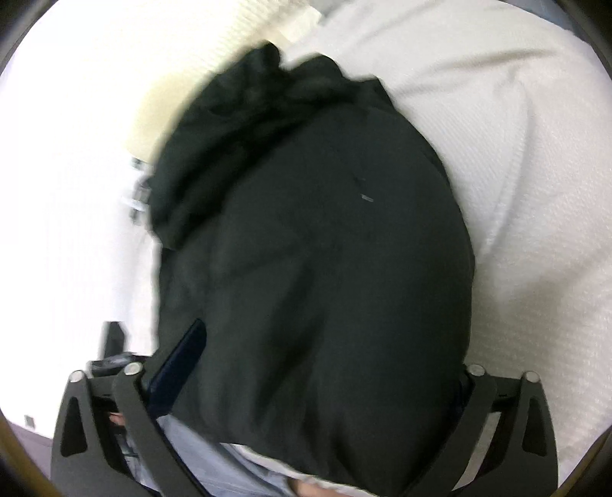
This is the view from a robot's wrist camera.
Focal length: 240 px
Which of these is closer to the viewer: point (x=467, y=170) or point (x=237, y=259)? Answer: point (x=467, y=170)
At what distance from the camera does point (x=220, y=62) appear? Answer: 824 millimeters
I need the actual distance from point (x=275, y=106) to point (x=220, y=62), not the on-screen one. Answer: 1041 millimeters
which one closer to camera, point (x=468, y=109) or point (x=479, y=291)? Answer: point (x=479, y=291)
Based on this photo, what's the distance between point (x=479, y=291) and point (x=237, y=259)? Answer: 207 millimeters
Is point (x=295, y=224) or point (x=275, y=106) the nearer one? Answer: point (x=295, y=224)
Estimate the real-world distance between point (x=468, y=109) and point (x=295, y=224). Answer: 199 millimeters
